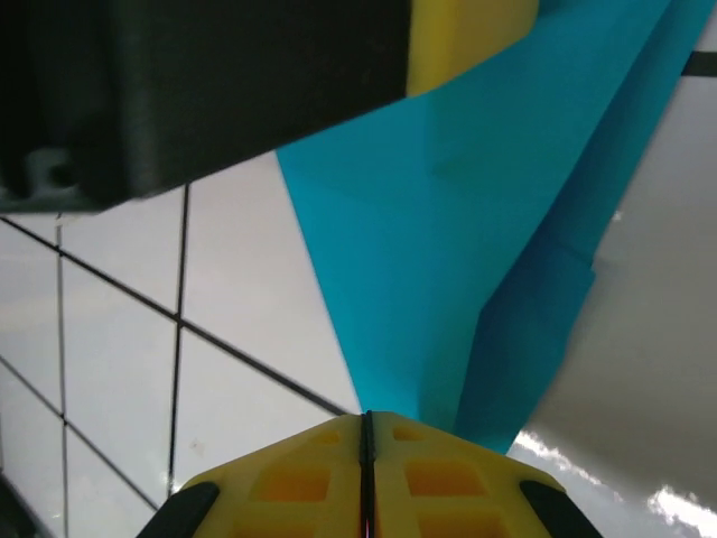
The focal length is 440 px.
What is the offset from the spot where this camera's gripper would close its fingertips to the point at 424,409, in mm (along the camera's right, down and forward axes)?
(14, -1, 17)

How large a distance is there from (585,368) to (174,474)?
17.5 cm

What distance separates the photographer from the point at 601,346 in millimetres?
90

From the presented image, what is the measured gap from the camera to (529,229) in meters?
0.090

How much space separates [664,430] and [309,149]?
0.105 meters

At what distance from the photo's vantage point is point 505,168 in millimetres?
91

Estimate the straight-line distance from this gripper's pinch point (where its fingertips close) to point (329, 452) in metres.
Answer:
0.023

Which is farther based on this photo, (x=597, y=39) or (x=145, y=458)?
(x=145, y=458)

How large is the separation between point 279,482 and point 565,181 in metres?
0.076

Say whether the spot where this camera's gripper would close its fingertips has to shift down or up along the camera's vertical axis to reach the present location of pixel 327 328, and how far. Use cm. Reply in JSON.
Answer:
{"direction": "up", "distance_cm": 1.8}

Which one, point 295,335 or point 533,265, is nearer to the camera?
point 533,265

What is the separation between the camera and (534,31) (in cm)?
8.6

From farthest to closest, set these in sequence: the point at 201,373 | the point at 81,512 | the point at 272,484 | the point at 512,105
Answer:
the point at 81,512 > the point at 201,373 > the point at 512,105 > the point at 272,484

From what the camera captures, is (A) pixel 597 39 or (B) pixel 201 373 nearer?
(A) pixel 597 39

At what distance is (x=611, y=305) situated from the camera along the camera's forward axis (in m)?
0.088

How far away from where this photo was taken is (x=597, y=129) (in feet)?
0.274

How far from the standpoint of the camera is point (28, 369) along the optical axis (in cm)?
27.0

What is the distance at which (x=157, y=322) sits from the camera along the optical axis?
180 millimetres

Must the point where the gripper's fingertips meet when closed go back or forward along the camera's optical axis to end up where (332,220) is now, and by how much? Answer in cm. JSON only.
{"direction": "forward", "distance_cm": 2.8}

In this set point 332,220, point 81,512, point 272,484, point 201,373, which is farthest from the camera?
point 81,512

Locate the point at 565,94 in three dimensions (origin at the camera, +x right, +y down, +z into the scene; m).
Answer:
(0.040, -0.035, 0.085)

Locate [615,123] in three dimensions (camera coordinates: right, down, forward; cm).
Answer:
(4.8, -2.8, 8.2)

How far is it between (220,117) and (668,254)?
8.1 cm

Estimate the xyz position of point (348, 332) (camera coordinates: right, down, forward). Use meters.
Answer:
(-0.003, 0.016, 0.122)

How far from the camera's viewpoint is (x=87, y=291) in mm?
211

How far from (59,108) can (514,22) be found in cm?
6.8

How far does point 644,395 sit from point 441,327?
42 mm
